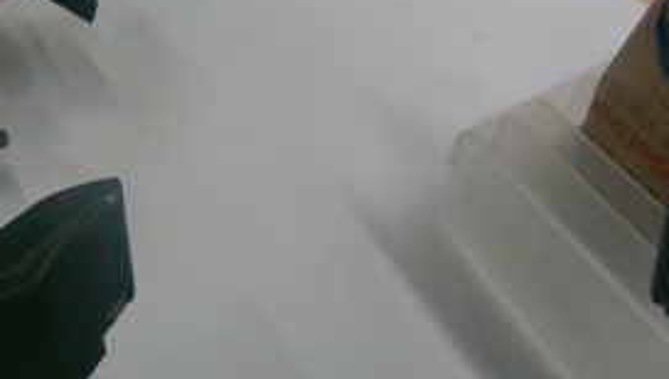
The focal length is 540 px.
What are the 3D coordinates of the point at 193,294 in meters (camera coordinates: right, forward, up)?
(-0.071, 0.273, -0.052)

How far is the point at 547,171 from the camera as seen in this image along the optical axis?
24.8 cm

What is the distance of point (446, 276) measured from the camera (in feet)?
0.907

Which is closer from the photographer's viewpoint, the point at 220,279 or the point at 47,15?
the point at 220,279

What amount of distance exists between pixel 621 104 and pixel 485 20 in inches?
7.76

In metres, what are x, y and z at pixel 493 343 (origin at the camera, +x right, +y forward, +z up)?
(0.076, 0.258, -0.073)

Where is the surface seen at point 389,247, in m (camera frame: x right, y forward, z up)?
(0.030, 0.286, -0.031)

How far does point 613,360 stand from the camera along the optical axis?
0.727 ft

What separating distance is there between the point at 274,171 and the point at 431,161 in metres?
0.093

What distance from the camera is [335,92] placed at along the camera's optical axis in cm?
34.9

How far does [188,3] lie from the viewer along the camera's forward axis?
39.9 centimetres

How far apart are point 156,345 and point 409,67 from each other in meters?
0.232

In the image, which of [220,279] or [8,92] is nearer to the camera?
[220,279]

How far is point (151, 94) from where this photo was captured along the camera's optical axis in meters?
0.348

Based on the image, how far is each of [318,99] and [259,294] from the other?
0.443 ft

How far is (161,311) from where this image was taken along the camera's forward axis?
268mm

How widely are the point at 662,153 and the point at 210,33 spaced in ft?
0.975

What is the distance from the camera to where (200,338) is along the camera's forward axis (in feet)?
0.854

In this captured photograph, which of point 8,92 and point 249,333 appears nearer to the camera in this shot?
point 249,333

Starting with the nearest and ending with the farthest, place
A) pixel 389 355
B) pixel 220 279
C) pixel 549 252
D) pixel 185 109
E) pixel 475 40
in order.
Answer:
pixel 549 252
pixel 389 355
pixel 220 279
pixel 185 109
pixel 475 40

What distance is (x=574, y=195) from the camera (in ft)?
0.772

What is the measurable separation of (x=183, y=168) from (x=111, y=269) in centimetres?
24.2

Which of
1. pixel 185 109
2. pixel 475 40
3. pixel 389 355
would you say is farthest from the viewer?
pixel 475 40
